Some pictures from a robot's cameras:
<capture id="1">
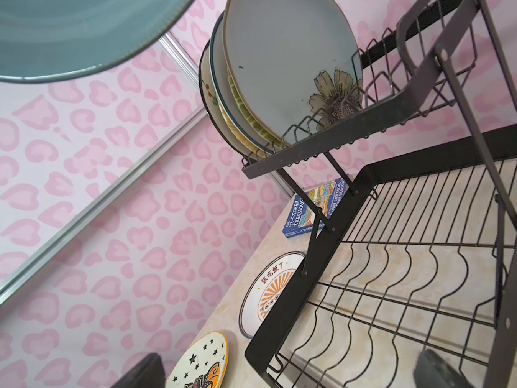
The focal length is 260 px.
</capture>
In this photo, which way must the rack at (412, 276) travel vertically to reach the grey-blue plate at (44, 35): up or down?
Up

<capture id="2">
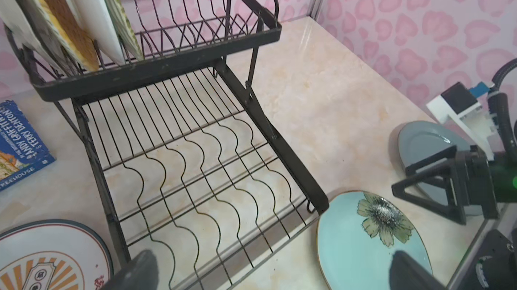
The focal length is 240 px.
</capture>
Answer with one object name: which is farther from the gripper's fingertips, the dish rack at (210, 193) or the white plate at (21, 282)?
The white plate

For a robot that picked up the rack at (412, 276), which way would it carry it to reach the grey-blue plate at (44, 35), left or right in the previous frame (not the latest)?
Left

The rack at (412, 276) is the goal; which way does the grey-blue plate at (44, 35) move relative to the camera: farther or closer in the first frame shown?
Farther

